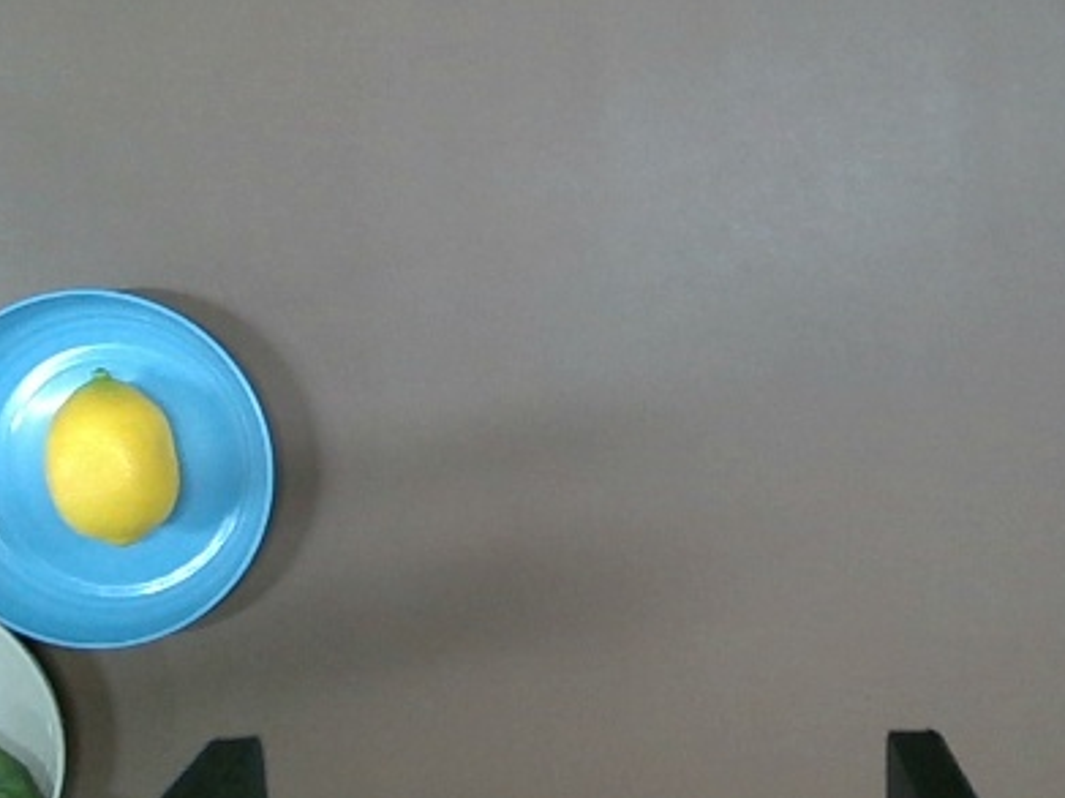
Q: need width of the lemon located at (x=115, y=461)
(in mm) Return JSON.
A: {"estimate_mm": 78}
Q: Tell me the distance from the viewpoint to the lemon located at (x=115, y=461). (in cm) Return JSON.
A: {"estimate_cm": 53.1}
